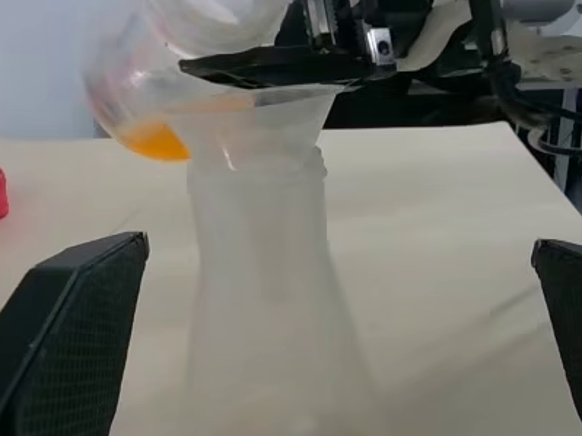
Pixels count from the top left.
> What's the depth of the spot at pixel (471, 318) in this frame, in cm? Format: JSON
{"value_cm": 32.5}
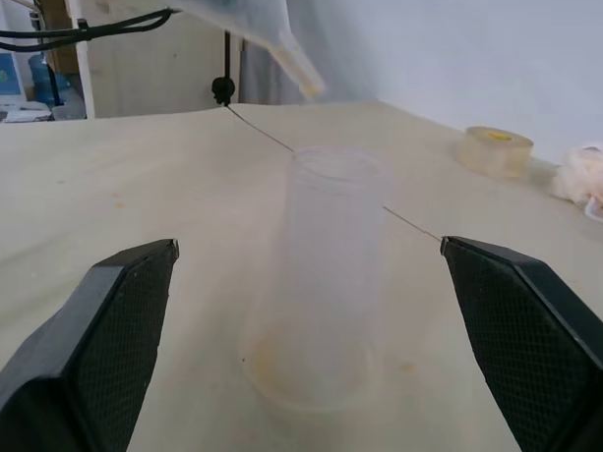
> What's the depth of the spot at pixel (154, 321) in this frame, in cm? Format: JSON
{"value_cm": 8.4}
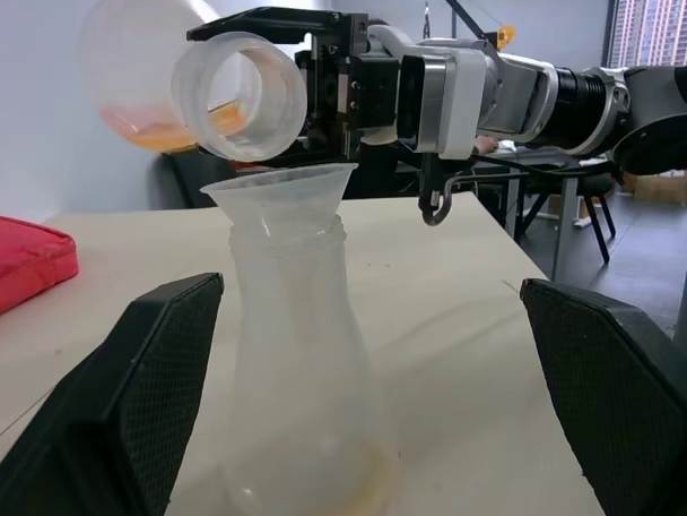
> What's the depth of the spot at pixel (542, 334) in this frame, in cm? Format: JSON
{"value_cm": 9.2}
